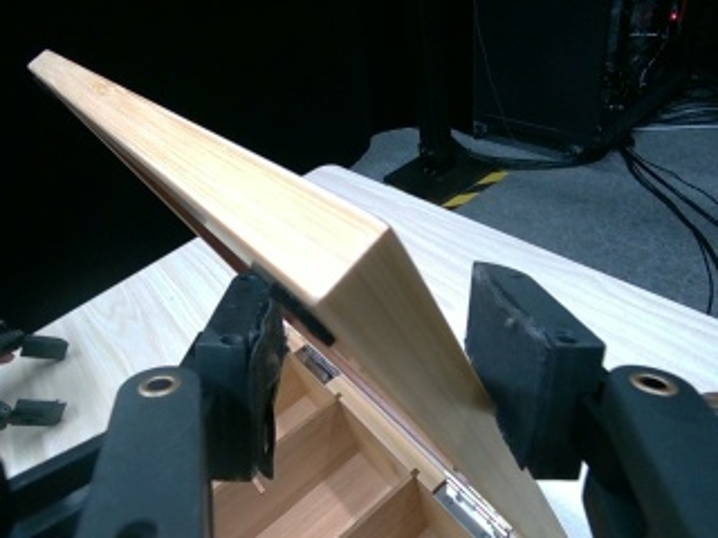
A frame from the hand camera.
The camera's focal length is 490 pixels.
- From the camera, how far is the point at x=586, y=413 in inches? Leave out the unit.
= 2.8
- In this image, is the point at x=133, y=245 over 30 inches away from the camera? (Y/N)
= Y
- Tell me how far it is between the point at x=131, y=216 and the point at x=19, y=281. Give it in inches. Leave out the unit.
= 10.7
- How big is the depth gap between the point at x=606, y=72 and the point at x=205, y=25 in inches? Leave out the unit.
= 14.7
- Camera distance of the point at x=131, y=216 in inches? Leave out the unit.
= 44.7
- Tell me the distance between the camera and the point at x=19, y=281. Give it in inches. Leave out the unit.
= 39.4
- What's the distance between the point at x=606, y=72 and the point at x=133, y=245 in inches? Leave out the unit.
= 57.6
